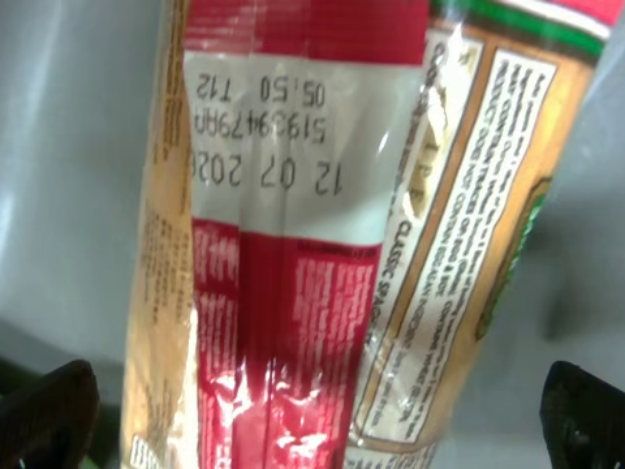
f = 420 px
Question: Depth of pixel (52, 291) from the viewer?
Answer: 0.136 metres.

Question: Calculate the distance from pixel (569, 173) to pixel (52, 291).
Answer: 0.152 metres.

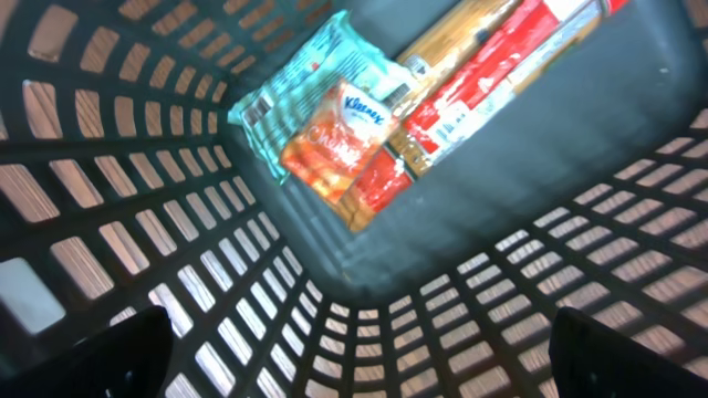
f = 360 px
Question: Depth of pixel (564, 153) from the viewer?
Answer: 0.305 metres.

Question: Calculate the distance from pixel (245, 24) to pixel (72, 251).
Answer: 0.168 metres.

